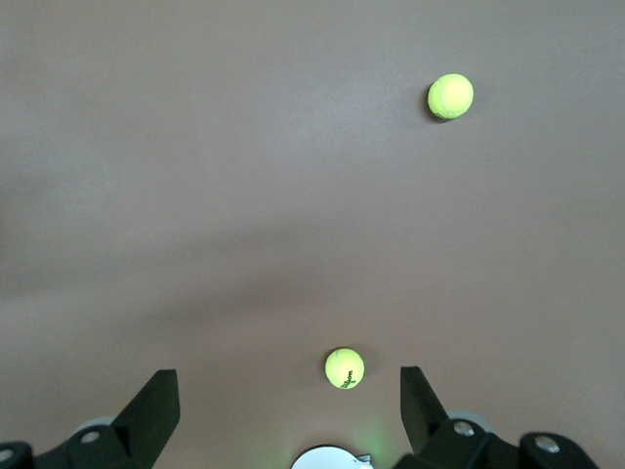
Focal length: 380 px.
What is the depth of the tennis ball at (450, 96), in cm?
57.9
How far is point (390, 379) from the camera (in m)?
0.704
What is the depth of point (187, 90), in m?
0.601
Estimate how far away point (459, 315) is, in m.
0.683
